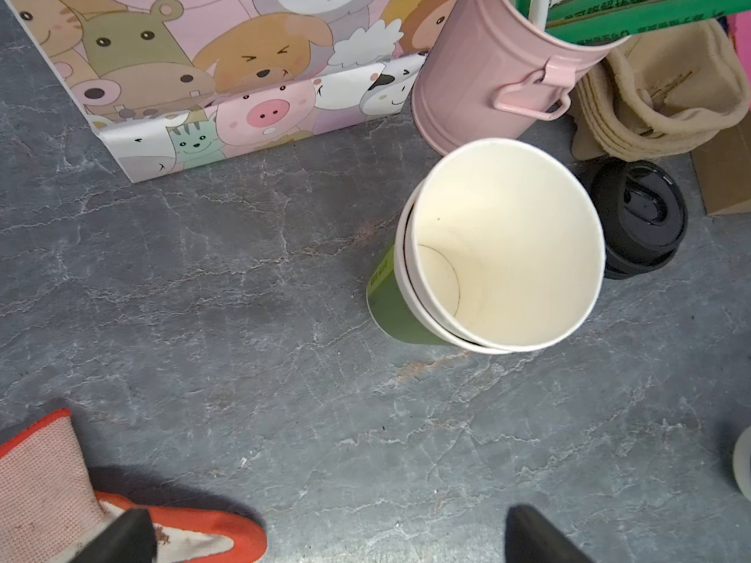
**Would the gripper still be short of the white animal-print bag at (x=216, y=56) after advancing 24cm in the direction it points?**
Nope.

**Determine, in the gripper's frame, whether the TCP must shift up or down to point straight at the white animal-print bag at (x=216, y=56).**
Up.

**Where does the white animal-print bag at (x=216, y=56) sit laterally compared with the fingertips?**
4.9cm to the left.

